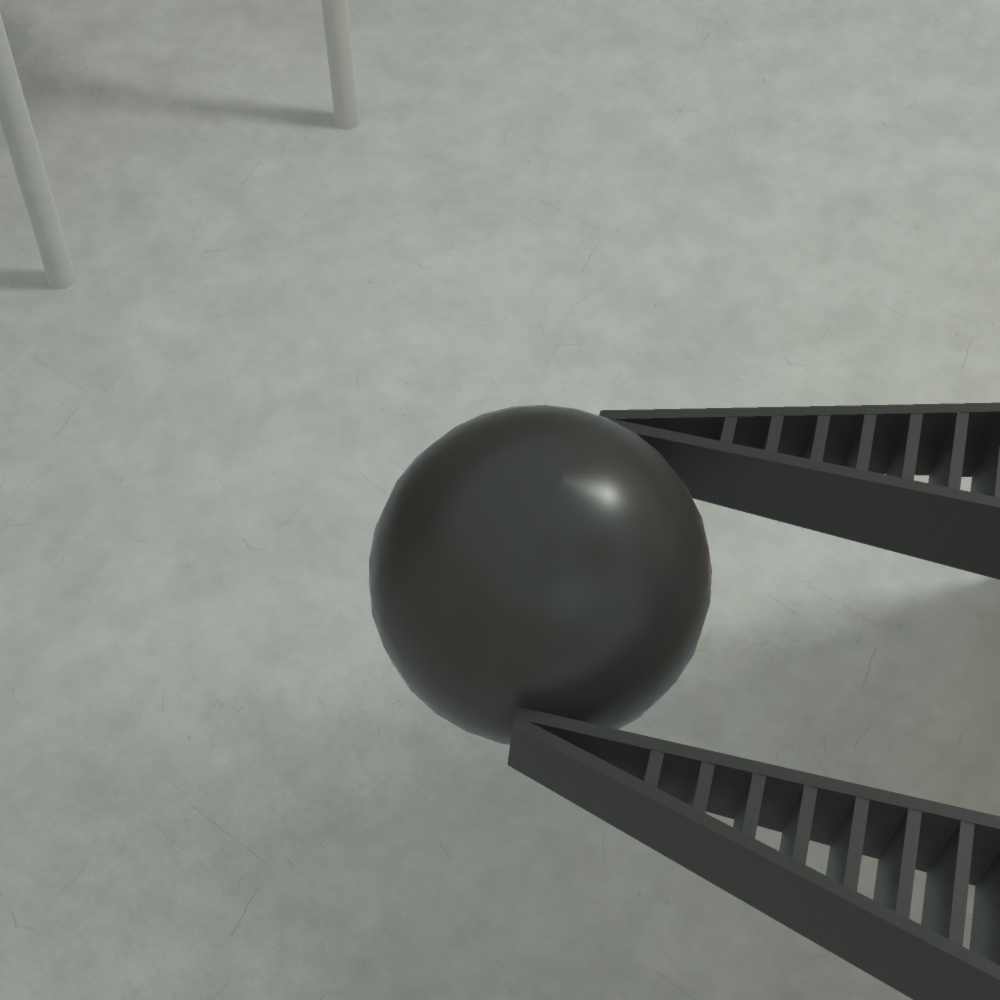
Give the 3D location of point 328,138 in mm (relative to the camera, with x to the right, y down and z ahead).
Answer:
(-192, -406, 1932)

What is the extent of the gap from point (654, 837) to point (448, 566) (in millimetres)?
62

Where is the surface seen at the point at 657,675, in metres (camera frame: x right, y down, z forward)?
(0.029, 0.032, 0.318)

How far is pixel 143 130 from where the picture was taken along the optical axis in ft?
6.389

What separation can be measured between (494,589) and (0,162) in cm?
174.9

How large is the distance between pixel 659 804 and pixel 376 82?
1786 mm

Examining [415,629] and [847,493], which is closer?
[415,629]

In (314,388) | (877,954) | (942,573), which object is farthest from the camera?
(314,388)

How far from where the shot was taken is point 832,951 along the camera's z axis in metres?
0.307

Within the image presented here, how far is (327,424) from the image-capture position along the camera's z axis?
65.26 inches

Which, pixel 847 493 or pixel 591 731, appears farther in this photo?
pixel 847 493

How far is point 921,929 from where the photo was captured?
0.287 m

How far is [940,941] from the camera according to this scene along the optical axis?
28.6 centimetres

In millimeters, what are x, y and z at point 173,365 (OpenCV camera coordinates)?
(-324, -134, 1712)

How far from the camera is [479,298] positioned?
176.4cm

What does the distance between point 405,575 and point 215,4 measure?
1.917 meters

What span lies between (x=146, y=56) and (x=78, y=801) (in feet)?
3.281

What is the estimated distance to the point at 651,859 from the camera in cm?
135.8

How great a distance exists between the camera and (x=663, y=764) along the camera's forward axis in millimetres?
310

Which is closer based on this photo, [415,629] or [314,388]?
[415,629]

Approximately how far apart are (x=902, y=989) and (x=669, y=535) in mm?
90

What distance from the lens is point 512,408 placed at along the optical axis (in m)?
0.332

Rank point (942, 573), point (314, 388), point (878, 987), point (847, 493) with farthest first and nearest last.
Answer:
point (314, 388)
point (942, 573)
point (878, 987)
point (847, 493)
